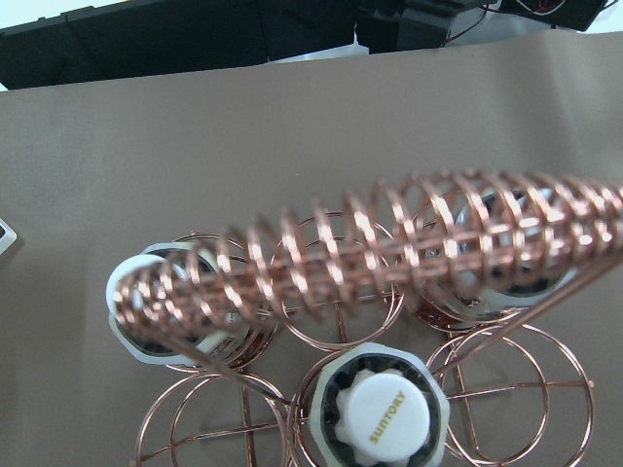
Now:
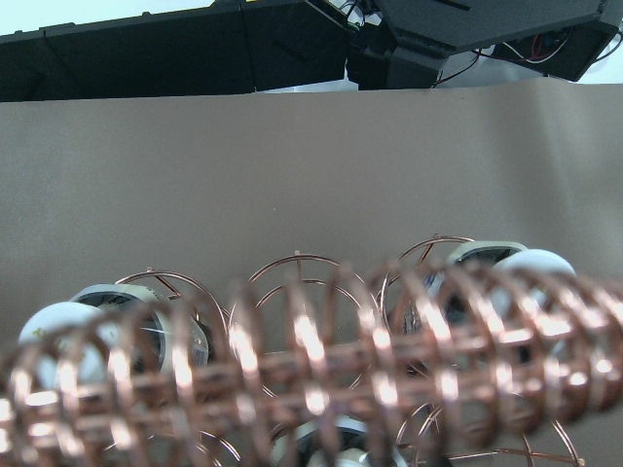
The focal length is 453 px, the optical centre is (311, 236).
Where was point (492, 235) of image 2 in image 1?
hidden
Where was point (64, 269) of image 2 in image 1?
[106, 240]
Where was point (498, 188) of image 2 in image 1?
[509, 141]
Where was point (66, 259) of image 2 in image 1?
[107, 231]
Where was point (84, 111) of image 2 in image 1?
[109, 91]
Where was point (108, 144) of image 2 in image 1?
[135, 121]
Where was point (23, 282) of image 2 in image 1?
[70, 254]
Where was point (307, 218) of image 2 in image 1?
[327, 180]
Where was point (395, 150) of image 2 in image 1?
[408, 110]
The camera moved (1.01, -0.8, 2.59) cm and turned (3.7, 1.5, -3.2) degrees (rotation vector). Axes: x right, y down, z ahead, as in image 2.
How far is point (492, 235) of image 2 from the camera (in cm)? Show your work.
Same point in image 1: hidden, so can't triangulate
Depth by eye ≈ 39.6 cm
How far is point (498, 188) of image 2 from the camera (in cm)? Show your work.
Same point in image 1: (509, 141)
Lens distortion: small
With the camera's turn undone = (509, 141) rotated by (-3.7, -1.5, 3.2) degrees = (497, 183)
Disparity in y = 183 - 188 = -5 px, too small to triangulate
Depth by eye ≈ 41.2 cm
